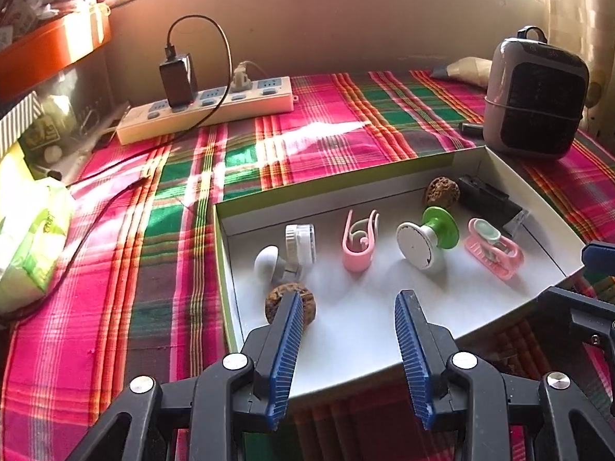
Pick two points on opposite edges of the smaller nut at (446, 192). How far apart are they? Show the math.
Actual size ≈ 2.7 cm
Opposite edges: (425, 190), (459, 194)
Size in the image = √((459 - 425)² + (194 - 190)²) = 34 px
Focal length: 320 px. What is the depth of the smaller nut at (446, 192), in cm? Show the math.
Distance = focal length · actual size / size in the image = 320 · 2.7 / 34 = 25.4 cm
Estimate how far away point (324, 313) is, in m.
0.192
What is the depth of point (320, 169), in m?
0.298
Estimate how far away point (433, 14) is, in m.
0.503
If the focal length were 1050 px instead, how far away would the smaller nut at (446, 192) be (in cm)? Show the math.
Distance = focal length · actual size / size in the image = 1050 · 2.7 / 34 = 83.4 cm
